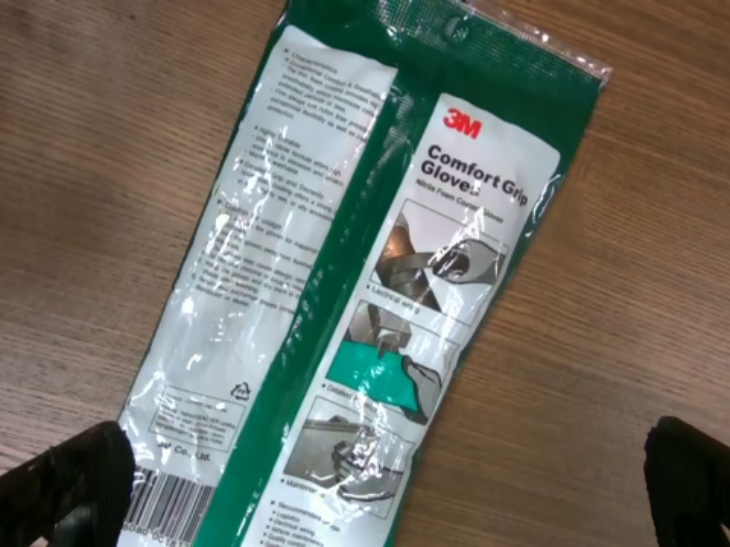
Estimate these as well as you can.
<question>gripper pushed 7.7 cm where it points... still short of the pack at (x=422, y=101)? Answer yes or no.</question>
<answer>Yes</answer>
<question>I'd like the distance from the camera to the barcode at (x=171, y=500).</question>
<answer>Estimated at 21.4 cm.</answer>
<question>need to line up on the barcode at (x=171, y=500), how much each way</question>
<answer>Translate 9.6 cm left and 11.1 cm down.</answer>
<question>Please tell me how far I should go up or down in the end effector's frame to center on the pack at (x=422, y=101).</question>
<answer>Move 4.6 cm up.</answer>
